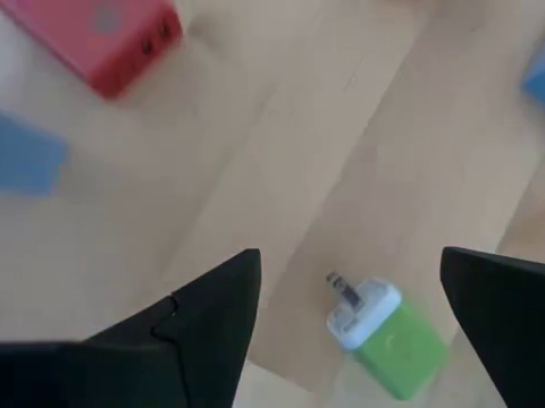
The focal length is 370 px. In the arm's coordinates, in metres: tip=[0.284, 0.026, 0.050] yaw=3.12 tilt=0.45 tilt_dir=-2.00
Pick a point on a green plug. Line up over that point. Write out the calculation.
Green plug: at (388, 336)
Going straight down, the gripper lands at: (316, 248)
Gap right in the image: about 0.025 m
Gap up in the image: about -0.034 m
Image right, in the arm's axes = (cos(yaw), sin(yaw)) = (cos(3.12), sin(3.12)) = (-1.000, 0.022)
Image up, in the arm's axes = (-sin(yaw), cos(yaw)) = (-0.022, -1.000)
Move = gap right * image right + gap up * image up = 0.025 * (-1.000, 0.022) + (-0.034) * (-0.022, -1.000) = (-0.024, 0.035) m
New position = tip + move = (0.284, 0.026) + (-0.024, 0.035) = (0.260, 0.061) m
Distance to move = sqrt((-0.024)^2 + 0.035^2) = 0.042 m
Lined up to begin with (within 0.02 m)? 0.042 >= 0.02, so no
